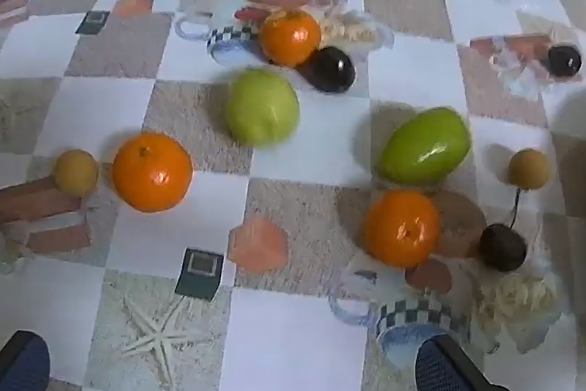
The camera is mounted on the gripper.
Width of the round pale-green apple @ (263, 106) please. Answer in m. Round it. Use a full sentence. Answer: The round pale-green apple @ (263, 106) is roughly 0.04 metres across.
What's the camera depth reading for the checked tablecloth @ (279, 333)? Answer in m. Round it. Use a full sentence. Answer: The checked tablecloth @ (279, 333) lies at roughly 0.20 metres from the camera.
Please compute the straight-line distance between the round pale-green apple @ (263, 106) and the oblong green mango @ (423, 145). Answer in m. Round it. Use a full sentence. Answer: The actual distance between the round pale-green apple @ (263, 106) and the oblong green mango @ (423, 145) is close to 0.08 metres.
